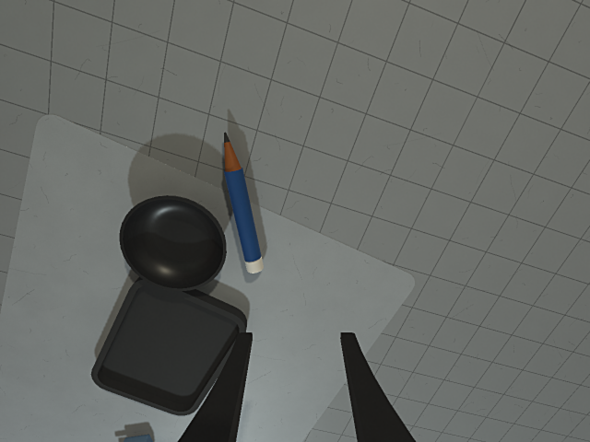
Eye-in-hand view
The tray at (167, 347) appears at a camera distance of 35.4 cm.
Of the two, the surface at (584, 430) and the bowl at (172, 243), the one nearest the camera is the bowl at (172, 243).
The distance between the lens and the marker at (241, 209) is 28.2 cm.
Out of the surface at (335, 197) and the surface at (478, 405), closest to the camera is the surface at (335, 197).
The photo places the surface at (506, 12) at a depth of 24.6 cm.
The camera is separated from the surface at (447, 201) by 30.2 cm.
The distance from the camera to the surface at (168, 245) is 30.7 cm.
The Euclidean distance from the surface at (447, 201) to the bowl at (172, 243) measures 27.1 cm.
